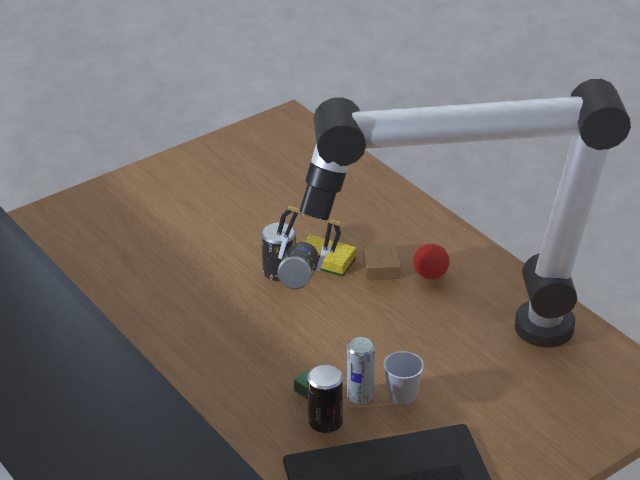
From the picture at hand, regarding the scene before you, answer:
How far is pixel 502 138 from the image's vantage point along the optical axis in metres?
2.55

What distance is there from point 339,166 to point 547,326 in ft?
1.83

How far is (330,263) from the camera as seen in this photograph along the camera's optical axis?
296.9cm

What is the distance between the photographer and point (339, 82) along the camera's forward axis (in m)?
4.88

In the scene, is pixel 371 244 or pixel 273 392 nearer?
pixel 273 392

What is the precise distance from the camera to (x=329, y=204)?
262.9 cm

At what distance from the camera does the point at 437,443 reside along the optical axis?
2.56 meters

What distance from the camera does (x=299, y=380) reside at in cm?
267.3

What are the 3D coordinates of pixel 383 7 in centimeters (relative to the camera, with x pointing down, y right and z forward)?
(-90.1, 24.6, 532.6)

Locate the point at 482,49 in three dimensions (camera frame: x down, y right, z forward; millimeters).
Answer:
(-701, 598, 5057)

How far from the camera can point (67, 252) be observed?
10.023 ft

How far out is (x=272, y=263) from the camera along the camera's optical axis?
2934 millimetres

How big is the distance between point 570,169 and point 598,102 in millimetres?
156

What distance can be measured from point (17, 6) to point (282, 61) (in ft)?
3.72

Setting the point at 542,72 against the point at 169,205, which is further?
the point at 542,72

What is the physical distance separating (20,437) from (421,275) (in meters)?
1.01

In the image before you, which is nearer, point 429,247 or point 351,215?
point 429,247
